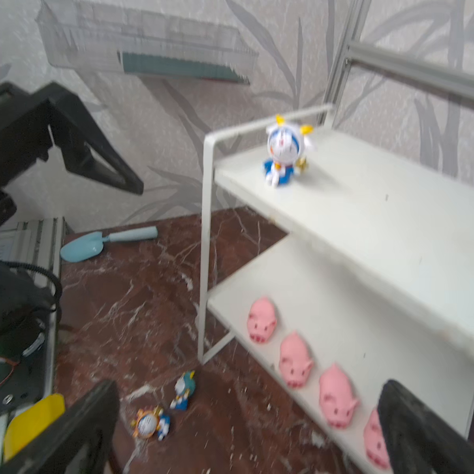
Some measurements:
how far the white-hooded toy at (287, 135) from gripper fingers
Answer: 0.162 m
